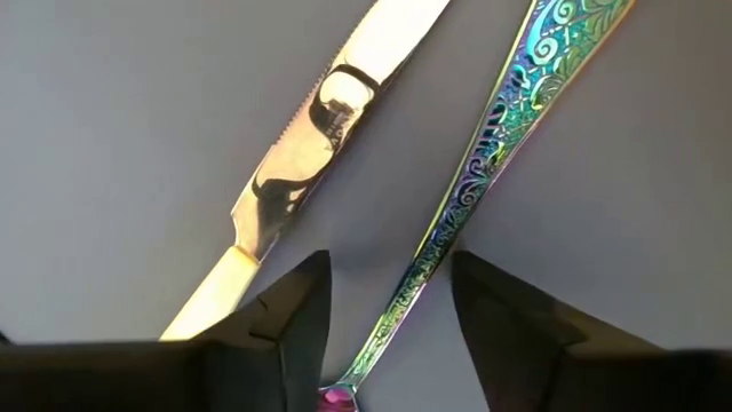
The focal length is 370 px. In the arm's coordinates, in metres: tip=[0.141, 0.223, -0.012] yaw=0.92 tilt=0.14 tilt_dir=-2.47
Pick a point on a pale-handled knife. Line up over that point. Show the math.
Pale-handled knife: at (309, 126)
Going straight down, the gripper lands at: (401, 267)
Offset right in the image ≈ -0.026 m
Offset up in the image ≈ 0.041 m
Image right, in the arm's axes = (cos(yaw), sin(yaw)) = (cos(0.92), sin(0.92)) = (0.606, 0.796)
Image up, in the arm's axes = (-sin(yaw), cos(yaw)) = (-0.796, 0.606)
Move = offset right × image right + offset up × image up = -0.026 × (0.606, 0.796) + 0.041 × (-0.796, 0.606) = (-0.048, 0.004) m
New position = tip + move = (0.141, 0.223) + (-0.048, 0.004) = (0.093, 0.227) m
Length of the move = √((-0.048)² + 0.004²) = 0.048 m
Lined up before moving (within 0.02 m)? 0.048 ≥ 0.02, so no
